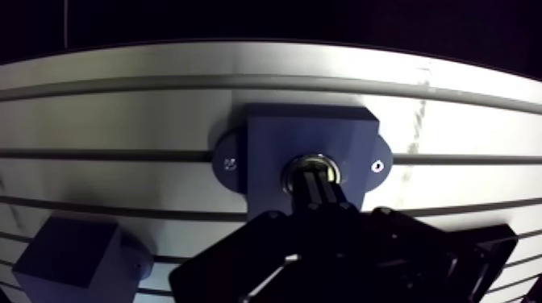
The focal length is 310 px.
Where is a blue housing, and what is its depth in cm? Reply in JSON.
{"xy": [310, 133], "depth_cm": 16.7}
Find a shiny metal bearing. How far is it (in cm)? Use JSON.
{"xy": [313, 163], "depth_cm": 17.2}
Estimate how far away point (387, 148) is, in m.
0.19
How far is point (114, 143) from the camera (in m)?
0.20
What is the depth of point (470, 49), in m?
0.17
